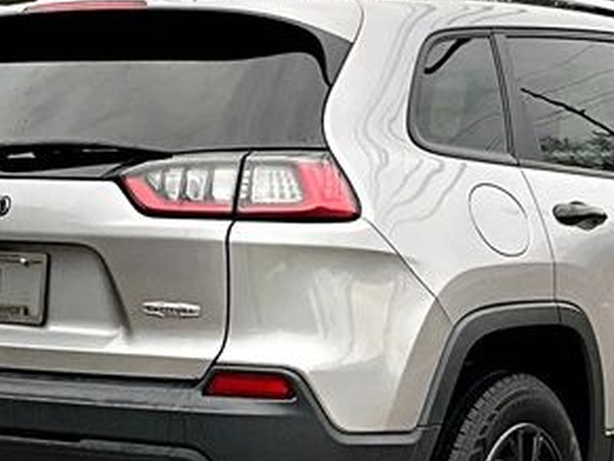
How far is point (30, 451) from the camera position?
385 cm

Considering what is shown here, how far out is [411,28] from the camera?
4.35m

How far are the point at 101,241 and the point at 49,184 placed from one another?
0.78 ft

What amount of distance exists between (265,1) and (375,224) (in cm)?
72

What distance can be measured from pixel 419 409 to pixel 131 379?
2.33 feet

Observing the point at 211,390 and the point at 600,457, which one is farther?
the point at 600,457

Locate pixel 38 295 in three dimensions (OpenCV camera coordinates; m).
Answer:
(-0.66, 0.16, 3.97)

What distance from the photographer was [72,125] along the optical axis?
4.11m

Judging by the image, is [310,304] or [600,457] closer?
[310,304]

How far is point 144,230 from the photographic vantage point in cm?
381

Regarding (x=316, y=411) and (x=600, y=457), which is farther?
(x=600, y=457)

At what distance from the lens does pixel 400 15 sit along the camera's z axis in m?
4.37

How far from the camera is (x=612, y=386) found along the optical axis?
466cm

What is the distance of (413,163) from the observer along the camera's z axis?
4.09 m

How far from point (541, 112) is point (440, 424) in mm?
1137

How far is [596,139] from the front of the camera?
488 centimetres

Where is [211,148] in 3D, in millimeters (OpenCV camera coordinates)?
(-232, -199, 3908)

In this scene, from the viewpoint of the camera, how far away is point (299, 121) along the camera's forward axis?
395 centimetres

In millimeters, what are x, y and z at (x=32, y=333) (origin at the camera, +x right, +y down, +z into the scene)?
(-674, 254, 3950)

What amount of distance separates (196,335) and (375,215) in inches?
20.6

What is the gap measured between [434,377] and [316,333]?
14.7 inches
